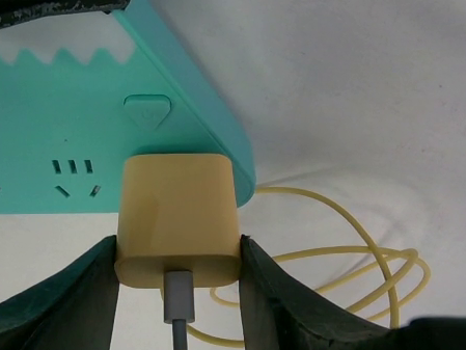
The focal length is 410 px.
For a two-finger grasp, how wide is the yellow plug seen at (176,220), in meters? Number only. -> 0.041
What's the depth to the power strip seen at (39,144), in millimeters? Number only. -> 146
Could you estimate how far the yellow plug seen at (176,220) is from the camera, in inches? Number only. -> 5.3
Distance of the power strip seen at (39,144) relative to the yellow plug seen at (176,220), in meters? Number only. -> 0.057
